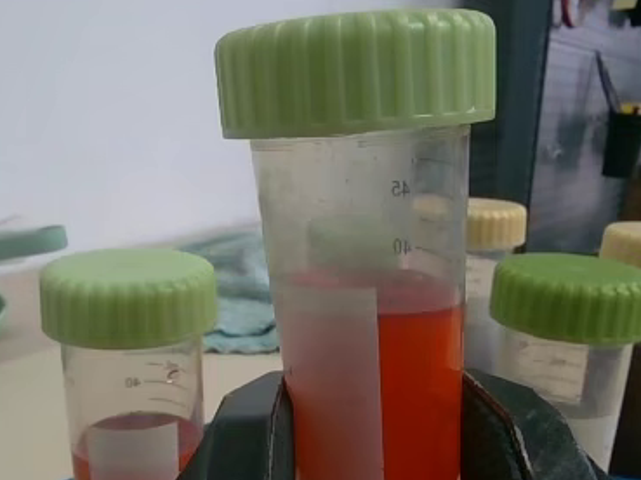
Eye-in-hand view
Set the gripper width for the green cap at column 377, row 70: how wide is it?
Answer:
About 12 millimeters.
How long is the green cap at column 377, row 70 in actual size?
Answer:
About 32 millimeters.
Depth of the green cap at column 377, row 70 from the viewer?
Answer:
About 70 millimeters.
